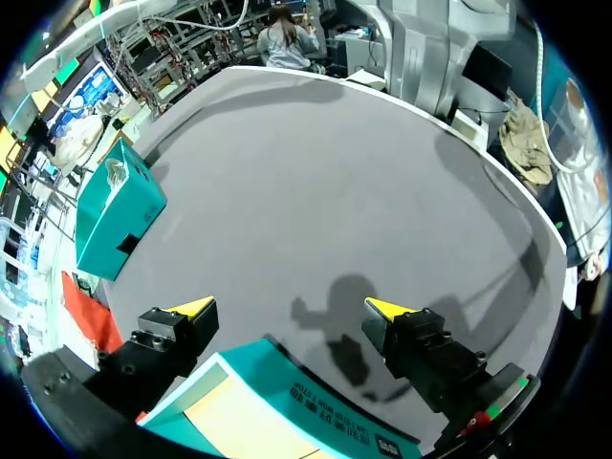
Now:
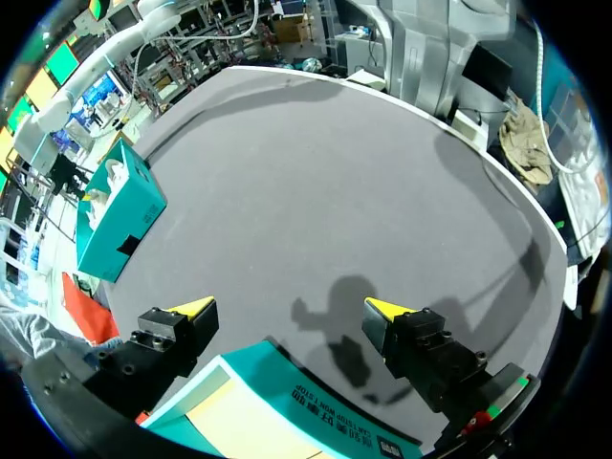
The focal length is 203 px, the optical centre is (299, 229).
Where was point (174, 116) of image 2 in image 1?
[174, 114]
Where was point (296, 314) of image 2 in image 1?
[296, 313]
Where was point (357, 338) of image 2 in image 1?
[356, 337]
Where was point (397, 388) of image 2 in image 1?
[396, 386]
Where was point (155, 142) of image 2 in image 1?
[154, 141]
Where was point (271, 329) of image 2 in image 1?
[270, 327]
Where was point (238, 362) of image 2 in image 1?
[236, 360]
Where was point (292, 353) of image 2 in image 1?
[290, 351]
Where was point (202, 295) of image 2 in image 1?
[201, 294]
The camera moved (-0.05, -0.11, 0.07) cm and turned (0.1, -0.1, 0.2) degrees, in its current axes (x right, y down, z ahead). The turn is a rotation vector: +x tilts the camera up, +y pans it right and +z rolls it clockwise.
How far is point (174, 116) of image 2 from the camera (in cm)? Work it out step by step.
Same point in image 1: (174, 114)
Lens distortion: too large to triangulate
Estimated depth ≈ 65.8 cm
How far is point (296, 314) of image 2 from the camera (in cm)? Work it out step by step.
Same point in image 1: (296, 313)
Lens distortion: too large to triangulate
Estimated depth ≈ 29.3 cm
